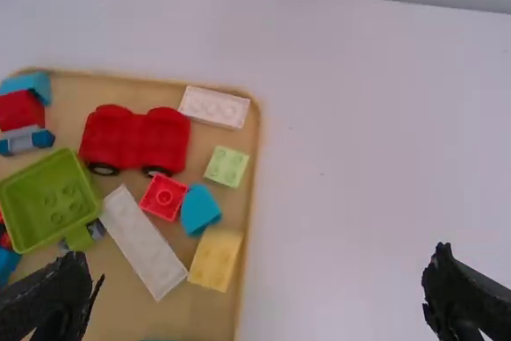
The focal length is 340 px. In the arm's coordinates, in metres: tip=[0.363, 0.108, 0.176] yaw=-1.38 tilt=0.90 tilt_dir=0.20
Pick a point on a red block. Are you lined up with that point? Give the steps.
Red block: pixel (161, 201)
Where the gripper would land, going straight down: (258, 299)
Error right in the image ≈ -0.080 m
Error up in the image ≈ 0.075 m
Image right, in the arm's axes = (cos(yaw), sin(yaw)) = (cos(-1.38), sin(-1.38)) = (0.190, -0.982)
Image up, in the arm's axes = (-sin(yaw), cos(yaw)) = (0.982, 0.190)
Move = error right × image right + error up × image up = -0.080 × (0.190, -0.982) + 0.075 × (0.982, 0.190) = (0.058, 0.093) m
Target = tip + move = (0.363, 0.108) + (0.058, 0.093) = (0.421, 0.201) m
Distance to move = √(0.058² + 0.093²) = 0.110 m
Lined up (within 0.02 m)? 0.110 ≥ 0.02, so no
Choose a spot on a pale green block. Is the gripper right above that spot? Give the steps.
Pale green block: pixel (227, 163)
Where the gripper would land, going straight down: (258, 299)
Error right in the image ≈ -0.026 m
Error up in the image ≈ 0.110 m
Image right, in the arm's axes = (cos(yaw), sin(yaw)) = (cos(-1.38), sin(-1.38)) = (0.190, -0.982)
Image up, in the arm's axes = (-sin(yaw), cos(yaw)) = (0.982, 0.190)
Move = error right × image right + error up × image up = -0.026 × (0.190, -0.982) + 0.110 × (0.982, 0.190) = (0.103, 0.046) m
Target = tip + move = (0.363, 0.108) + (0.103, 0.046) = (0.466, 0.154) m
Distance to move = √(0.103² + 0.046²) = 0.113 m
Lined up (within 0.02 m)? 0.113 ≥ 0.02, so no
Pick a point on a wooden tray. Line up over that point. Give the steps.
Wooden tray: pixel (195, 316)
Where the gripper would land, going straight down: (258, 299)
Error right in the image ≈ -0.051 m
Error up in the image ≈ -0.012 m
Image right, in the arm's axes = (cos(yaw), sin(yaw)) = (cos(-1.38), sin(-1.38)) = (0.190, -0.982)
Image up, in the arm's axes = (-sin(yaw), cos(yaw)) = (0.982, 0.190)
Move = error right × image right + error up × image up = -0.051 × (0.190, -0.982) + (-0.012) × (0.982, 0.190) = (-0.021, 0.048) m
Target = tip + move = (0.363, 0.108) + (-0.021, 0.048) = (0.342, 0.156) m
Distance to move = √((-0.021)² + 0.048²) = 0.052 m
Lined up to begin with (within 0.02 m)? 0.052 ≥ 0.02, so no
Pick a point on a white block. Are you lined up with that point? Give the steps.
White block: pixel (146, 250)
Where the gripper would land, going straight down: (258, 299)
Error right in the image ≈ -0.091 m
Error up in the image ≈ 0.037 m
Image right, in the arm's axes = (cos(yaw), sin(yaw)) = (cos(-1.38), sin(-1.38)) = (0.190, -0.982)
Image up, in the arm's axes = (-sin(yaw), cos(yaw)) = (0.982, 0.190)
Move = error right × image right + error up × image up = -0.091 × (0.190, -0.982) + 0.037 × (0.982, 0.190) = (0.019, 0.096) m
Target = tip + move = (0.363, 0.108) + (0.019, 0.096) = (0.382, 0.204) m
Distance to move = √(0.019² + 0.096²) = 0.098 m
Lined up (within 0.02 m)? 0.098 ≥ 0.02, so no
